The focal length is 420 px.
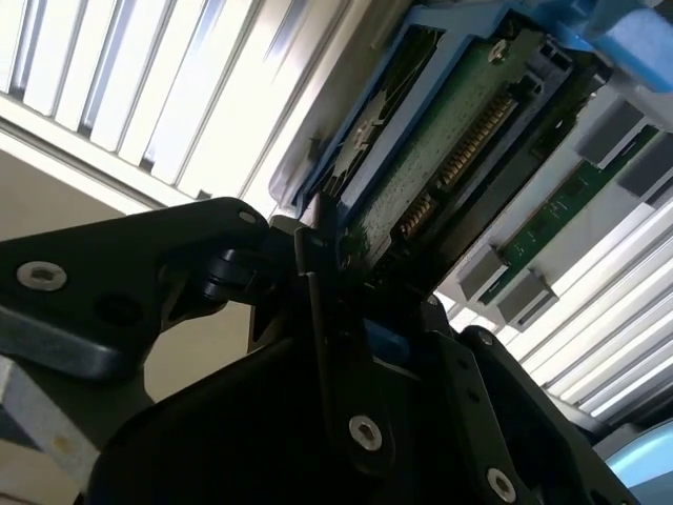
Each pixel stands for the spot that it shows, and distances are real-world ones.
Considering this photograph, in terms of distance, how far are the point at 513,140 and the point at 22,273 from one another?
0.337ft

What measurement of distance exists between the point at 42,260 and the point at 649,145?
290 millimetres

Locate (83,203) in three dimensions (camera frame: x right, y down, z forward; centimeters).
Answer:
(-17.8, -3.3, 29.3)

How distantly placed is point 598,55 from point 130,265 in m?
0.103

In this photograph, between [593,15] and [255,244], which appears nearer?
[593,15]

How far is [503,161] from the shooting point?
0.329 feet

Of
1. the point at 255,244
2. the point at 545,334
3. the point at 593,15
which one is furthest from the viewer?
the point at 545,334

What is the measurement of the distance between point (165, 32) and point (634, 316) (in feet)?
1.221

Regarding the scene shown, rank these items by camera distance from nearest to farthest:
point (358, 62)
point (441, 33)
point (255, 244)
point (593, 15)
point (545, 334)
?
point (593, 15) < point (255, 244) < point (441, 33) < point (358, 62) < point (545, 334)

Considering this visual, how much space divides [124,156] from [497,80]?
9.74 inches

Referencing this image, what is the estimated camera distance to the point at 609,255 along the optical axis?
0.283 metres

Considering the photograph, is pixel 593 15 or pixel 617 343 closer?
pixel 593 15

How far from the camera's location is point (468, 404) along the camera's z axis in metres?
0.083

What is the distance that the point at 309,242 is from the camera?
0.118 metres

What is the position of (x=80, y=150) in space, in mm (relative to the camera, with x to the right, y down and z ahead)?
(-166, -65, 270)

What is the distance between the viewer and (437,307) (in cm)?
12.3

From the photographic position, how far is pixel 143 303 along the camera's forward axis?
0.239ft

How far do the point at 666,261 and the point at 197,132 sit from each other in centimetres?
32.6

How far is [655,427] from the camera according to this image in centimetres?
32.6

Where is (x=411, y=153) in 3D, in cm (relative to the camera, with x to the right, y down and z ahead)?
(2.3, -2.9, 12.2)

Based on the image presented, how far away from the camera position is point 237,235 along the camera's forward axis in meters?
0.103

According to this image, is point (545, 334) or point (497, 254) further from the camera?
point (545, 334)

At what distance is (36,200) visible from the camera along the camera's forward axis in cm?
29.4
